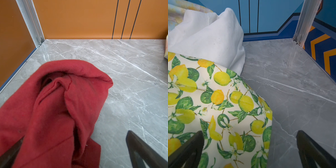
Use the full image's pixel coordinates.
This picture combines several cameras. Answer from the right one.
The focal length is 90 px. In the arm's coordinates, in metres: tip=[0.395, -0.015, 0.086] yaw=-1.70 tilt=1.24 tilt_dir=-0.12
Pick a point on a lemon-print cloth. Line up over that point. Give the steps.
Lemon-print cloth: pixel (176, 94)
Going straight down, the gripper lands at: (249, 147)
Offset right in the picture ~ -0.105 m
Offset up in the picture ~ 0.053 m
Picture right, in the arm's axes = (cos(yaw), sin(yaw)) = (cos(-1.70), sin(-1.70)) = (-0.129, -0.992)
Picture up, in the arm's axes = (-sin(yaw), cos(yaw)) = (0.992, -0.129)
Move = offset right * picture right + offset up * picture up = -0.105 * (-0.129, -0.992) + 0.053 * (0.992, -0.129) = (0.066, 0.097) m
Goal = tip + move = (0.395, -0.015) + (0.066, 0.097) = (0.461, 0.082) m
Length of the move = sqrt(0.066**2 + 0.097**2) = 0.117 m
Lined up already (within 0.02 m)? 0.117 >= 0.02, so no
